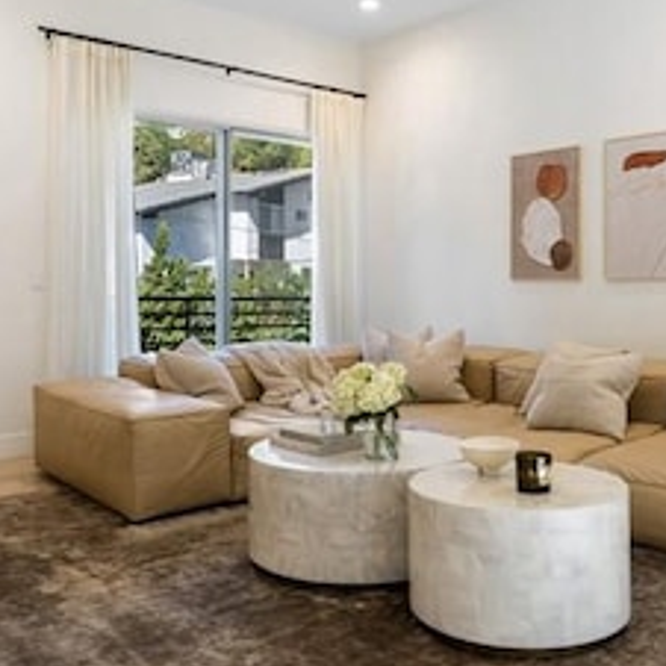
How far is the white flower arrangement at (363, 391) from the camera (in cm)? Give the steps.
Opposite edges: (328, 395), (408, 395)
True size ~ 28.3 cm
Size in the image = 408 - 328 = 80 px
Focal length ~ 770 px
Distance = focal length * true size / size in the image = 770 * 28.3 / 80 = 272.4 cm
